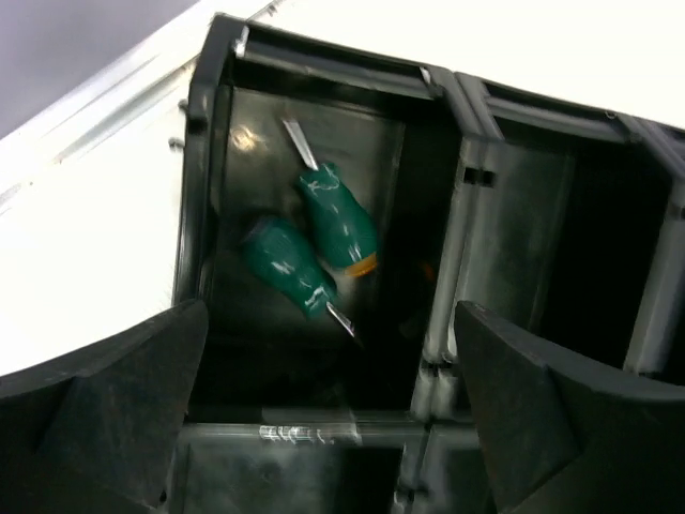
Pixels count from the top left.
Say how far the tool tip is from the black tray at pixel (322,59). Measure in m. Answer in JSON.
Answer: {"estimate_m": 0.123}
